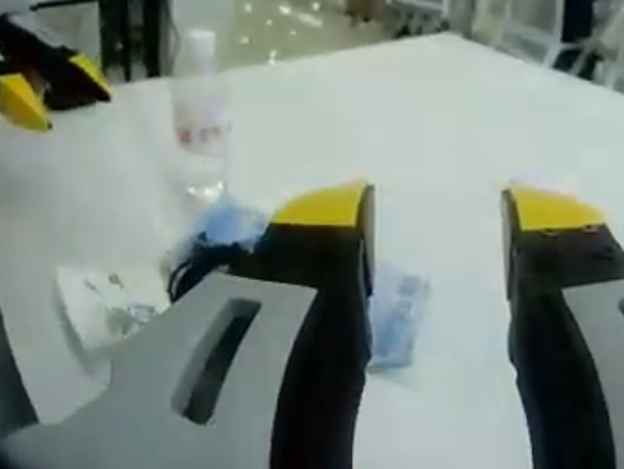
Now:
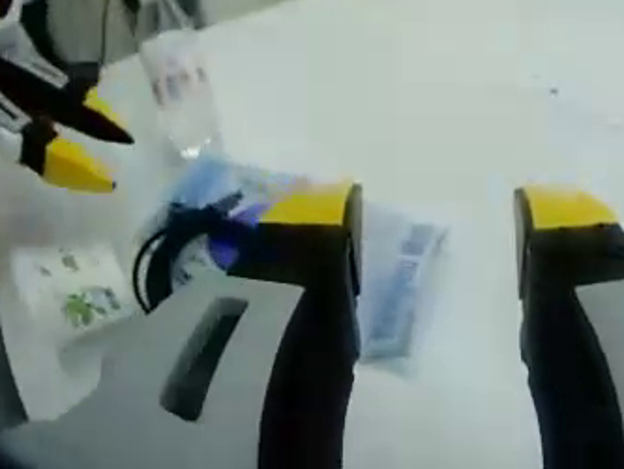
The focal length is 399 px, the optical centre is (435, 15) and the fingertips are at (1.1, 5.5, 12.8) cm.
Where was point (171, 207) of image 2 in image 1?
[197, 239]
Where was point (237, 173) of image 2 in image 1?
[251, 218]
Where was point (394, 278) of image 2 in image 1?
[391, 314]
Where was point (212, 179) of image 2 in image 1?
[231, 220]
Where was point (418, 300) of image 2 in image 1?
[414, 329]
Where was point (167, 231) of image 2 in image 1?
[193, 260]
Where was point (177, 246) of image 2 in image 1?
[200, 274]
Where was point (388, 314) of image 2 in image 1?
[389, 338]
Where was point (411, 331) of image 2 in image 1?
[411, 349]
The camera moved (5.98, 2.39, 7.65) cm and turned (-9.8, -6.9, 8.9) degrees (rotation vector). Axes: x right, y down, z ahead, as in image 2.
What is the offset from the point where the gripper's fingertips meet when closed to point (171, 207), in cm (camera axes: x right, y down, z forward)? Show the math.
In image 1: (197, 239)
Lens distortion: too large to triangulate
Depth: about 22.5 cm
Right of the camera: about -19.9 cm
Down from the camera: about 14.4 cm
Offset = (right, down, depth) - fingertips = (-19.9, 14.4, 22.5) - (1.1, 5.5, 12.8) = (-21.0, 8.9, 9.7) cm
Between the fingers? no
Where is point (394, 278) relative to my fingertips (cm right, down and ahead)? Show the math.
In image 1: (391, 314)
Lens distortion: too large to triangulate
Depth: about 20.6 cm
Right of the camera: about -2.5 cm
Down from the camera: about 16.2 cm
Offset = (right, down, depth) - fingertips = (-2.5, 16.2, 20.6) - (1.1, 5.5, 12.8) = (-3.6, 10.7, 7.8) cm
Between the fingers? no
